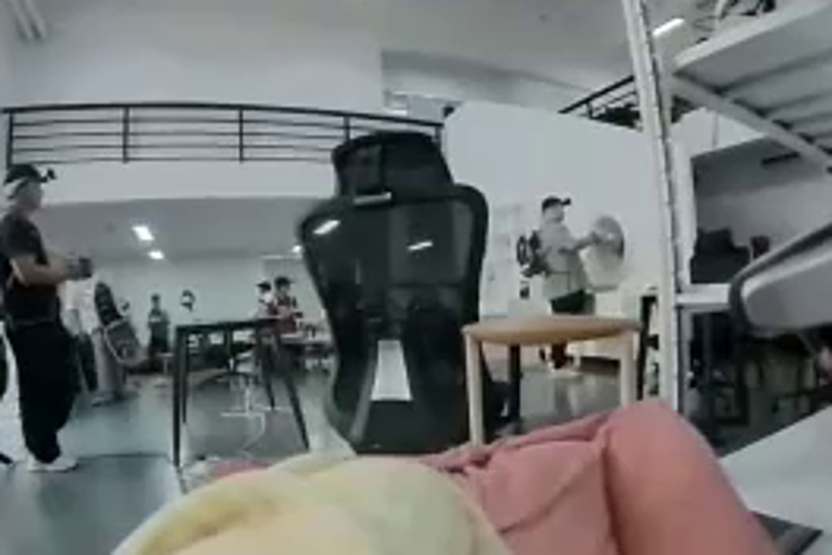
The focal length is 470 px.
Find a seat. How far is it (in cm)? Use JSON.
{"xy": [395, 253], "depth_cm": 118.6}
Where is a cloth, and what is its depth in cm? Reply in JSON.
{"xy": [619, 506], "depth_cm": 60.1}
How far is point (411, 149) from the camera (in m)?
1.138
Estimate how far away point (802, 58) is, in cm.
67.2
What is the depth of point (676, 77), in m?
0.797
